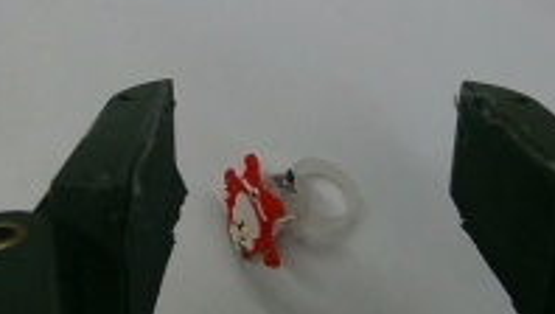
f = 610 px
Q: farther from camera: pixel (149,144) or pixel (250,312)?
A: pixel (250,312)
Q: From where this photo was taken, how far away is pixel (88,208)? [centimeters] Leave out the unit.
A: 6.9
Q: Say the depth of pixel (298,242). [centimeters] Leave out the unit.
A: 16.2
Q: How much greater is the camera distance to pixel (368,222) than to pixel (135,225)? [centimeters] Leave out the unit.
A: 9.2
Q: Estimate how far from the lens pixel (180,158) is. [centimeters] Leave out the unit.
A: 17.4
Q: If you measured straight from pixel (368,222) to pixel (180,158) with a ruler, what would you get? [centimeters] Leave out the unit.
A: 5.5
